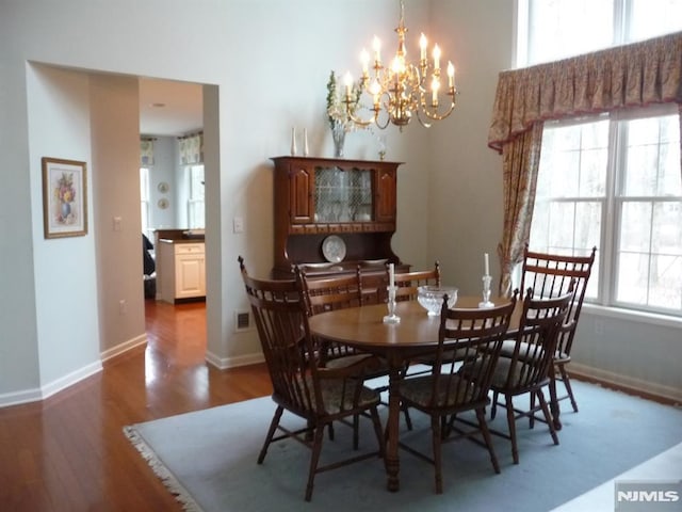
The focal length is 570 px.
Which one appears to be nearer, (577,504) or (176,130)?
(577,504)

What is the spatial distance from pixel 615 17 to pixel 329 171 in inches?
95.7

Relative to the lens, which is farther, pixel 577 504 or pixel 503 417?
pixel 503 417

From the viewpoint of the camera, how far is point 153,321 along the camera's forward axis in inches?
255

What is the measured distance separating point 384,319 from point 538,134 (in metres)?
2.43

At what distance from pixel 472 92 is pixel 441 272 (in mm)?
1748

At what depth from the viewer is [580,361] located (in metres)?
4.53

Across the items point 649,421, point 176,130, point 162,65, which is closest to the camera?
point 649,421

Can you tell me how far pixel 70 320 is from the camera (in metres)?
4.17

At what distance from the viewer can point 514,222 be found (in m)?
4.75

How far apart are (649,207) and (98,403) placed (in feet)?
13.3

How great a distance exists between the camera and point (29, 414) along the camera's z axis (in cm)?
358

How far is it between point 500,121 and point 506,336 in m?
2.60

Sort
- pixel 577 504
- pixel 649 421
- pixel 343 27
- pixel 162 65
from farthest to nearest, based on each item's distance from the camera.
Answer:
pixel 343 27 > pixel 162 65 > pixel 649 421 > pixel 577 504

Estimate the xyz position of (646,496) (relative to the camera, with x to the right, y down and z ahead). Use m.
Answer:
(1.43, 1.12, 2.65)

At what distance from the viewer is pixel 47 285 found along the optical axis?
3.91 metres

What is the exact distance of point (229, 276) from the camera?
4578mm

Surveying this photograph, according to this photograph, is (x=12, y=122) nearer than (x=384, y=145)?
Yes

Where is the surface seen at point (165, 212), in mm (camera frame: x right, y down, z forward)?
(-3377, -831, 10906)

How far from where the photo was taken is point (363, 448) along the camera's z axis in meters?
3.14

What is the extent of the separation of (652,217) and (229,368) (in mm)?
3401

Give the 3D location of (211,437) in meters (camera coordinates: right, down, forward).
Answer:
(-0.74, 1.04, 3.26)

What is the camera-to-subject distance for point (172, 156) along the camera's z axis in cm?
1097
